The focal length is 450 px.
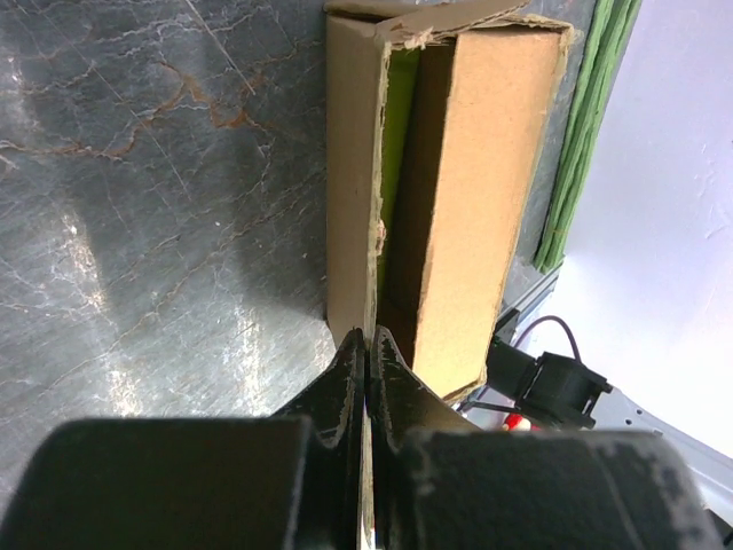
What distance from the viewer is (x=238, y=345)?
23.8 centimetres

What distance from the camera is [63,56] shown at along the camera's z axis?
0.131m

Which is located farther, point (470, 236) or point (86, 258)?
point (470, 236)

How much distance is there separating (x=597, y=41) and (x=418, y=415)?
0.524 metres

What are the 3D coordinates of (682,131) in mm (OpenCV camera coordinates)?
(431, -203, 621)

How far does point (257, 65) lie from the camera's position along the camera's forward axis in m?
0.181

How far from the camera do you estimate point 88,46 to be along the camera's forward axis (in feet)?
0.442

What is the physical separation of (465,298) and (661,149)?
1.991 feet

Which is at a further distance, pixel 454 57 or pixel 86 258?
pixel 86 258

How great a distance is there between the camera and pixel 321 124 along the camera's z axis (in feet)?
0.729

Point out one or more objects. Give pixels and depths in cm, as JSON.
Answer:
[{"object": "open box", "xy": [481, 172], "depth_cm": 17.0}]

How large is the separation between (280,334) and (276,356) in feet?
0.052

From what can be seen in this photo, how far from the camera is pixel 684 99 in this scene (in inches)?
23.86

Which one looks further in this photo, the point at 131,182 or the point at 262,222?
the point at 262,222

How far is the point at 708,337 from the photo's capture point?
0.704 metres

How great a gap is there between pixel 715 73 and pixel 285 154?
64.3cm

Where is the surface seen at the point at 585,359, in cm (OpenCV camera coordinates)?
(40.3, 15.8, 84.9)

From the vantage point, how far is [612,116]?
66.1cm
